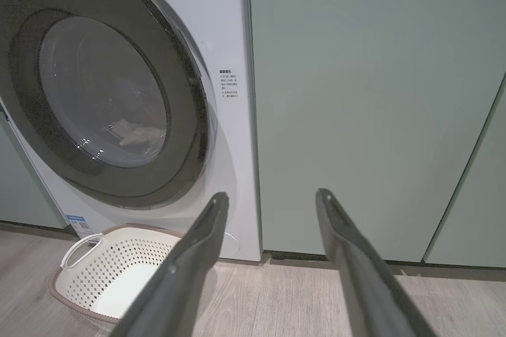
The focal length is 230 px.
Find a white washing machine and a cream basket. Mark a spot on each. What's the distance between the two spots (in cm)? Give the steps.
White washing machine: pixel (118, 75), depth ≈ 44.0 cm
Cream basket: pixel (98, 282), depth ≈ 56.5 cm
Gap in the image plane ≈ 49.5 cm
Depth gap = 56.5 - 44.0 = 12.5 cm
Total distance = √(gap in the image plane² + depth gap²) = √(49.5² + 12.5²) = 51.1 cm
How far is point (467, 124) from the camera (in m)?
0.391
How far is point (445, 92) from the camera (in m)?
0.370
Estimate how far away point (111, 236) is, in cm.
59.2
